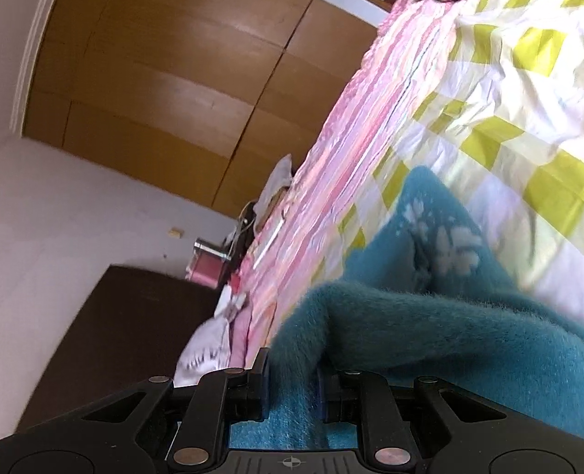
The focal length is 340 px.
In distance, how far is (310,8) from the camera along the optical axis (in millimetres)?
1817

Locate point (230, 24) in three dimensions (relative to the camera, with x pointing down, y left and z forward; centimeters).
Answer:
(-137.2, 38.4, 187.3)

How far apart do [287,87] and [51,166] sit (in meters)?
1.79

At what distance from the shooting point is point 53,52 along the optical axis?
73.52 inches

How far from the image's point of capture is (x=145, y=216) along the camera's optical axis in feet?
7.07

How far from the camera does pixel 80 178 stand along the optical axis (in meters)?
2.13

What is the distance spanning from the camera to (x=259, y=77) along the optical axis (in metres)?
2.06

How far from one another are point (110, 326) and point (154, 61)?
173.1 centimetres

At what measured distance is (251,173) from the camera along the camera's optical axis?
7.875 feet

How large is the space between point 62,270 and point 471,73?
1.82 meters

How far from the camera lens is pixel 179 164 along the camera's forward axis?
2.38m

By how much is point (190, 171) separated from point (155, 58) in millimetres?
875

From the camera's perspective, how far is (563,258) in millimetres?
161

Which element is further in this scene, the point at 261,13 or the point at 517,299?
the point at 261,13

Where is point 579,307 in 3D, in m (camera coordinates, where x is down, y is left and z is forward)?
(0.034, -0.162, 0.140)

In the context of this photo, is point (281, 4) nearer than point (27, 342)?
No

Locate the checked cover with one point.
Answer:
(569, 70)

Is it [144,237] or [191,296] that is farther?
[144,237]
